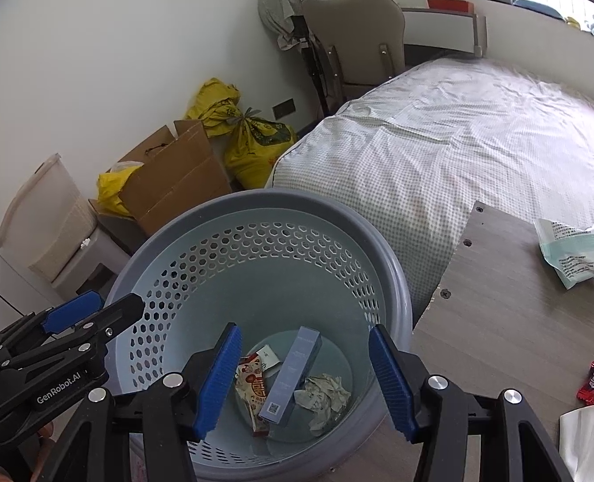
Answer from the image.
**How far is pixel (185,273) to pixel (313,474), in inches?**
9.8 in.

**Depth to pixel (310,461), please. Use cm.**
10.6 cm.

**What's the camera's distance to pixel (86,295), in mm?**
168 mm.

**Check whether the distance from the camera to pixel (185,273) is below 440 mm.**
Yes.

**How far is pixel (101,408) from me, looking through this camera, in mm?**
53 mm.

